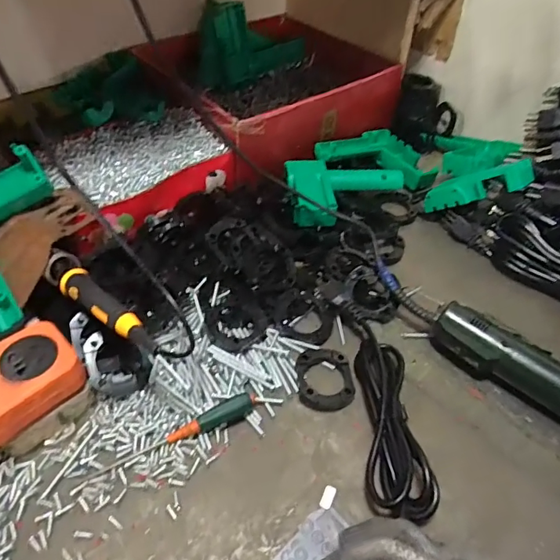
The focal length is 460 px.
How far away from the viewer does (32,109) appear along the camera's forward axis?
634mm

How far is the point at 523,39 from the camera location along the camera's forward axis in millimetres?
578

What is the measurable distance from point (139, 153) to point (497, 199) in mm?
417

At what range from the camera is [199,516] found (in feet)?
1.123

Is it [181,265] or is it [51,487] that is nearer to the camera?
[51,487]

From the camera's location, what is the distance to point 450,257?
0.551 meters

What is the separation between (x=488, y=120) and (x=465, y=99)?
4.6 cm

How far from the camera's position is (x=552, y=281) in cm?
49.3

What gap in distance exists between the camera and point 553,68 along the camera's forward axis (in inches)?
22.22

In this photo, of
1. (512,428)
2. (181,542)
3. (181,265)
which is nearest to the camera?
(181,542)

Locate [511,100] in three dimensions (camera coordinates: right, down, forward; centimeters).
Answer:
(31.2, -24.2, 62.6)

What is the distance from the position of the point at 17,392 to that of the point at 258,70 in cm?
60.0

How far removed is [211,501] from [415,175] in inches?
18.22

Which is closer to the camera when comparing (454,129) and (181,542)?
(181,542)

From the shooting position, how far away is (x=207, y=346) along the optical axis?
0.422 m

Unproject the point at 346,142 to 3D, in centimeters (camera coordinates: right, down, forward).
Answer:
(9.1, -18.9, 63.9)

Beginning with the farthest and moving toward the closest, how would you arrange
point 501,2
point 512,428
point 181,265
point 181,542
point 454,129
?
point 454,129 > point 501,2 > point 181,265 > point 512,428 > point 181,542

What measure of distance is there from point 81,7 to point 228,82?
21.6cm

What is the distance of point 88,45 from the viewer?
2.086ft

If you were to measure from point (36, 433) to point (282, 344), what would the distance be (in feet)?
0.712

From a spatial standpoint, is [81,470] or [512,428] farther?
[512,428]

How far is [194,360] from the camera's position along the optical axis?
41.8 cm

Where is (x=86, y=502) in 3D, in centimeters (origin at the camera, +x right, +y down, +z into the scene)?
(-14.3, 16.5, 34.3)
